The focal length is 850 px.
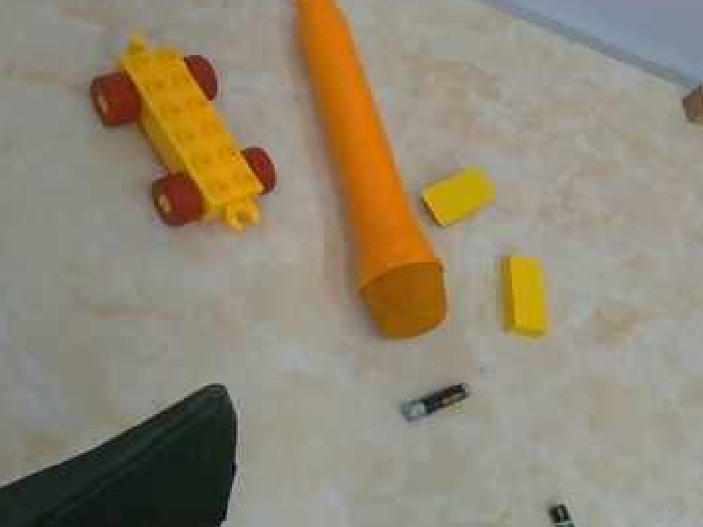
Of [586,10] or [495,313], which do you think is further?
[586,10]

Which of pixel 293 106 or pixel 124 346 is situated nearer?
pixel 124 346

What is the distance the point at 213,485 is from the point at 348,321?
0.346 meters

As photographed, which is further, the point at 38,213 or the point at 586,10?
the point at 586,10

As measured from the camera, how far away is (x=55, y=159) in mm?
462

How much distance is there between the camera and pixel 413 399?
0.477 metres

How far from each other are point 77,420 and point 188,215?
0.116 meters

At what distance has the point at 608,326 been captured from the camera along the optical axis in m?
0.557

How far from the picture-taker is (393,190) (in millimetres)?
488

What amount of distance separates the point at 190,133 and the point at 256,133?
0.060 m

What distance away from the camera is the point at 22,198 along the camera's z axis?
446 millimetres

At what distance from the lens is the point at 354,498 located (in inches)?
17.26

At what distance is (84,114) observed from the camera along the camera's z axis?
0.479 meters

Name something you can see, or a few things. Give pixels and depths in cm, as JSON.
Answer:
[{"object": "orange stick", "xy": [366, 202], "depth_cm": 48.6}]

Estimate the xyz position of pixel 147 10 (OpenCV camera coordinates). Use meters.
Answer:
(-0.117, -0.148, 0.526)

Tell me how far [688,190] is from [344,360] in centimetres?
34.9

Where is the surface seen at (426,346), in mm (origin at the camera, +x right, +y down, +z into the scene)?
(45, 49, 496)

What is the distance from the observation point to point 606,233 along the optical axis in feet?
1.954
